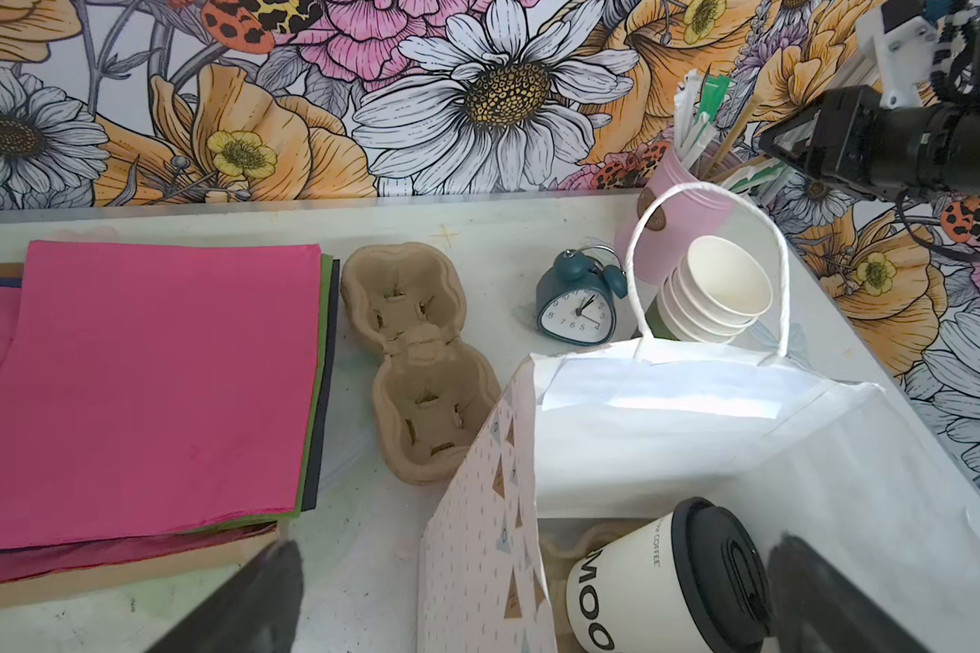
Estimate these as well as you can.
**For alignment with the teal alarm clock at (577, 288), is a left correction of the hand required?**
No

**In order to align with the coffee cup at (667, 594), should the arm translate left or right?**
Right

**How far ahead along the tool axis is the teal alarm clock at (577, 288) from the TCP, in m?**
~0.38 m

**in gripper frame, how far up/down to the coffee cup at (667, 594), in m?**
Down: 0.19 m

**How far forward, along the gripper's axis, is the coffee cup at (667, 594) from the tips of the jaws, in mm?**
~120 mm

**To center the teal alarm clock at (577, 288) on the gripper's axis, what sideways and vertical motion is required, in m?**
Right: 0.04 m, then down: 0.13 m

